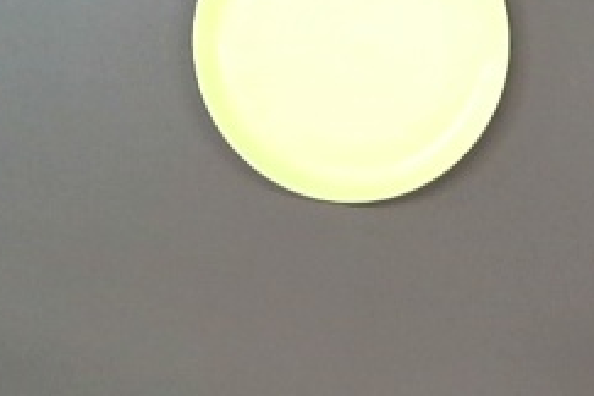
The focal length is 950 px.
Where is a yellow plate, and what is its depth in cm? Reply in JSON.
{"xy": [350, 37], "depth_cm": 56.8}
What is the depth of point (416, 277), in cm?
59.2
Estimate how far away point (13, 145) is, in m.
0.587
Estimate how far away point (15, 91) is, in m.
0.582
